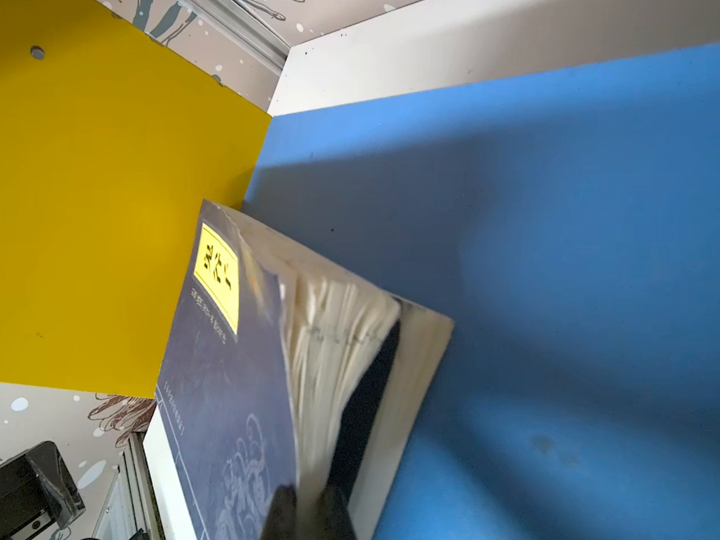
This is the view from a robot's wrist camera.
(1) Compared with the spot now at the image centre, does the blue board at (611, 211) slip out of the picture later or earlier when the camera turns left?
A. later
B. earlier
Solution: B
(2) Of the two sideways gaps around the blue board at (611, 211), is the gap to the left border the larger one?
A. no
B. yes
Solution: B
